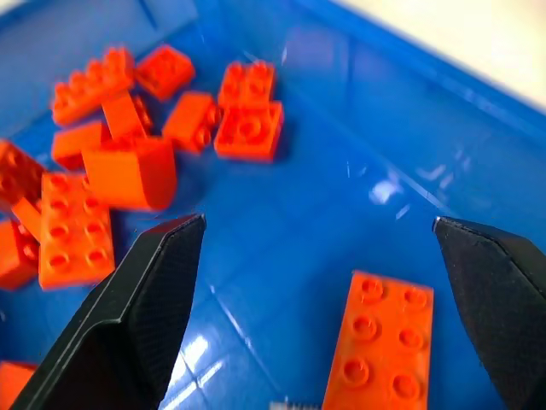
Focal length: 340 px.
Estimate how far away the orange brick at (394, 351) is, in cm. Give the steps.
Real size: about 3.1 cm
Endpoints: (338, 339), (428, 359)
Size in pixels = sqrt((428 - 338)^2 + (359 - 339)^2) = 92 px
Depth = focal length * real size / size in pixels = 340 * 3.1 / 92 = 11.5 cm
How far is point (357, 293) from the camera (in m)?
0.131
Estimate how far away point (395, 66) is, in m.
0.131
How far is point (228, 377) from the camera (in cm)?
13.5
